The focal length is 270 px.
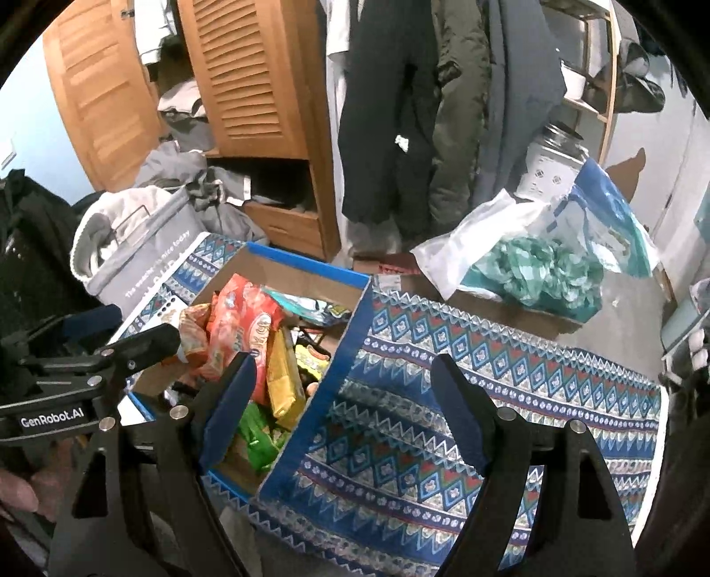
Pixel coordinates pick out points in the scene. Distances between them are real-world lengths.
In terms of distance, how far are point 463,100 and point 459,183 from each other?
163 millimetres

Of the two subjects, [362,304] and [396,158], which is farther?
[396,158]

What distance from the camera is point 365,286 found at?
14.31 inches

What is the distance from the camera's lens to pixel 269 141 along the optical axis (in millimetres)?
690

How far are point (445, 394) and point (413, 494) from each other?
275 mm

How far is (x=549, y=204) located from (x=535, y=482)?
56.3cm

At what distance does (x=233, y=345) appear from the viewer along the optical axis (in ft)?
0.950

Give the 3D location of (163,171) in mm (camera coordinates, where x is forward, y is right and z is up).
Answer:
(693, -587, 380)

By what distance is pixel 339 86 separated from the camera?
0.495 meters

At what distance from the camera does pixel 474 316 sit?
1.292ft

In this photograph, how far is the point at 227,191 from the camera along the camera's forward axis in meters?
0.953

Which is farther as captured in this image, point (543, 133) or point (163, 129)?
point (163, 129)

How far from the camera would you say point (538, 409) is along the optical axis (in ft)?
1.002

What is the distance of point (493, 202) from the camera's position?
44.6 cm

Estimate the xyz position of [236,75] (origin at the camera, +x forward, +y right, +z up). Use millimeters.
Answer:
(543, -297, 586)

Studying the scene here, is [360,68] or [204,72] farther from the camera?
[204,72]

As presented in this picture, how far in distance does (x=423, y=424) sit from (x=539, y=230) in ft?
1.640

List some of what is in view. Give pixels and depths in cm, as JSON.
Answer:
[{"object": "blue patterned tablecloth", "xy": [518, 377], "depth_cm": 33.9}]
